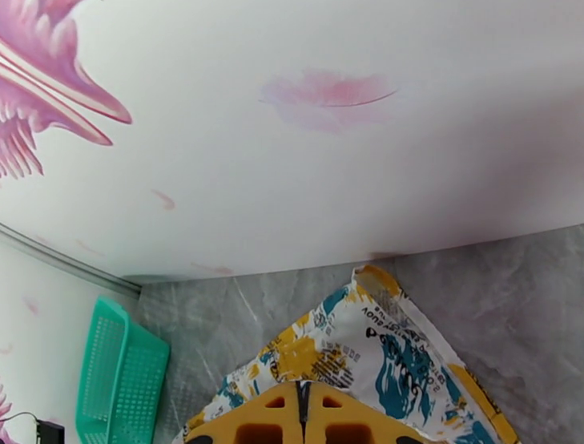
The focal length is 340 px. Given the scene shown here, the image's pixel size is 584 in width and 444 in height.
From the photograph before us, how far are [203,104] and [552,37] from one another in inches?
6.98

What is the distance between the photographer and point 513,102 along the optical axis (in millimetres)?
128

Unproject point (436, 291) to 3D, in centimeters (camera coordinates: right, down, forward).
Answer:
(13.0, 6.2, 28.1)

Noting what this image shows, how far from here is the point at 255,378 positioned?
0.354 meters

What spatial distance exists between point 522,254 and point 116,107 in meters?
0.326

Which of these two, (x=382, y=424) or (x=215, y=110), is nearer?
(x=382, y=424)

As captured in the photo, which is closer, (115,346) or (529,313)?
(529,313)

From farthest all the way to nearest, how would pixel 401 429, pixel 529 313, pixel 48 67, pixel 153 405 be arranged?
1. pixel 153 405
2. pixel 529 313
3. pixel 48 67
4. pixel 401 429

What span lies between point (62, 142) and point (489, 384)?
1.306ft

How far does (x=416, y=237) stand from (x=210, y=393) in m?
0.353

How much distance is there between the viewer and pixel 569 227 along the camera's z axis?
209 millimetres

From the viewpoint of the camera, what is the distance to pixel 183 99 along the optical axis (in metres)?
0.171

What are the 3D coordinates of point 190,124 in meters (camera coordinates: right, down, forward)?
(-0.061, -0.058, 0.190)

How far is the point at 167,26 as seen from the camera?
12.4 cm

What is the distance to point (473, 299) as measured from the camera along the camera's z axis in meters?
0.253

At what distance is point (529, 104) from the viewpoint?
12.5 cm

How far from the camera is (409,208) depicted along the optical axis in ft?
0.788

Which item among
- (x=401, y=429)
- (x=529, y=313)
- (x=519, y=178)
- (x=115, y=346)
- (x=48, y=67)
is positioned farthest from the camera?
(x=115, y=346)

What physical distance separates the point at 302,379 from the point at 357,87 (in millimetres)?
291

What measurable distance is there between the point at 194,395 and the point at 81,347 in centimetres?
38.9

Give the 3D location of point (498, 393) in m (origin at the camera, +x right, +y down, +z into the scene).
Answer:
(0.164, 0.136, 0.202)

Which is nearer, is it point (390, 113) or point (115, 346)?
point (390, 113)

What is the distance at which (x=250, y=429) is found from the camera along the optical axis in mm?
67
